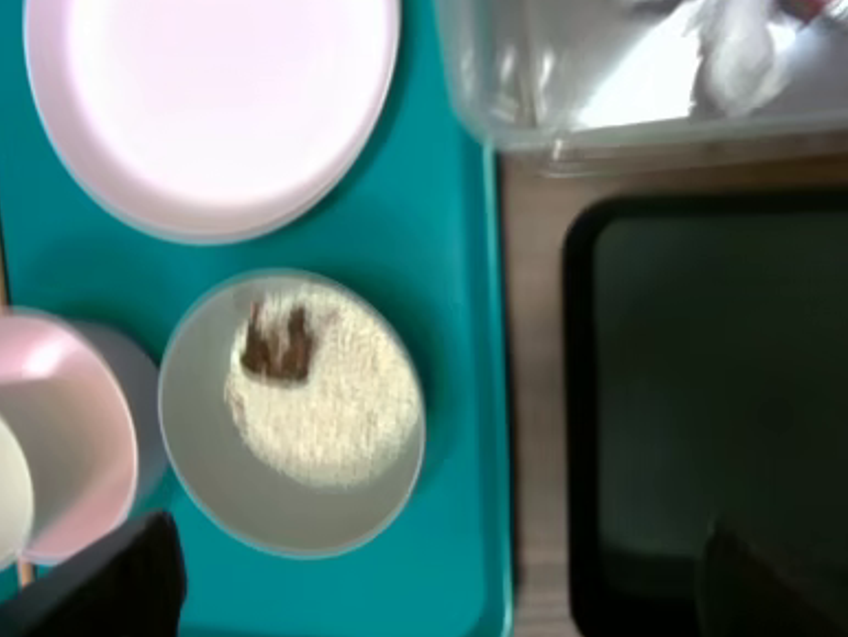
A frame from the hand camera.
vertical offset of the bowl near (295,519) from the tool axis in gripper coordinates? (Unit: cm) down 16.0 centimetres
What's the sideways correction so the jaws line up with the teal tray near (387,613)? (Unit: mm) left 26 millimetres
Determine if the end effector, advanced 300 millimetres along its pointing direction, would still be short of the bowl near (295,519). no
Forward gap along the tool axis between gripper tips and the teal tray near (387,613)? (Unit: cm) 17.8 centimetres
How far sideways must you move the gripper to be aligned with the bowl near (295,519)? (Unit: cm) left 6.6 centimetres
